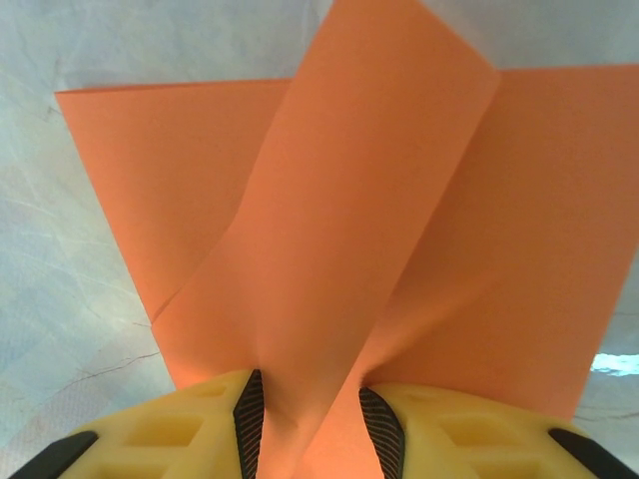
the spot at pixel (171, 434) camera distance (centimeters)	7.1
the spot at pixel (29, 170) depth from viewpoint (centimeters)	7.4
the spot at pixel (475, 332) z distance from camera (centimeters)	6.3
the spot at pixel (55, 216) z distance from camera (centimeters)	8.0
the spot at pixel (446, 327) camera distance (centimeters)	6.5
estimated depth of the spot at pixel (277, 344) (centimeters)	8.0
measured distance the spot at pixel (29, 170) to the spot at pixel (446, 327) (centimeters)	8.2
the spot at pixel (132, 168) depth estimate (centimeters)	6.6
